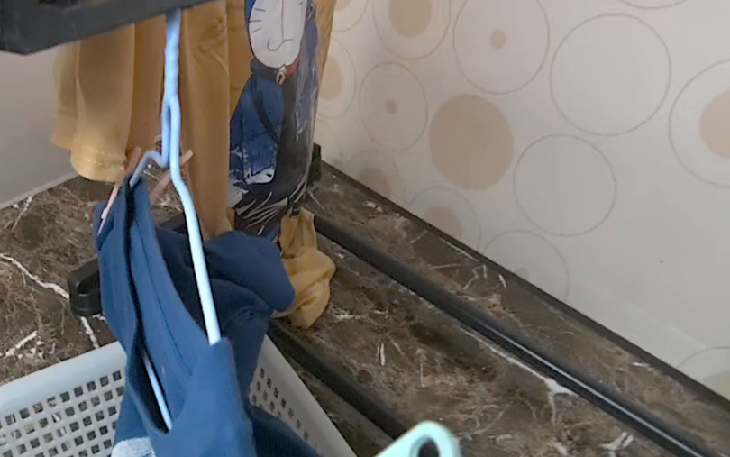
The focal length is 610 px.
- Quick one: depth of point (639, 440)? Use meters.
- 0.587 m
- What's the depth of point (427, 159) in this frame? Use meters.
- 0.805 m
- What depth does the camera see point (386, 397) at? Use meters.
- 0.575 m
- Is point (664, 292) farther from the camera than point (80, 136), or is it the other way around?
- Point (664, 292)
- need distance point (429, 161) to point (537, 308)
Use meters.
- 0.215 m
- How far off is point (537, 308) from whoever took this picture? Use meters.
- 0.703 m
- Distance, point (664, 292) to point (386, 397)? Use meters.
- 0.300 m
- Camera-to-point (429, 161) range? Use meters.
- 0.804 m
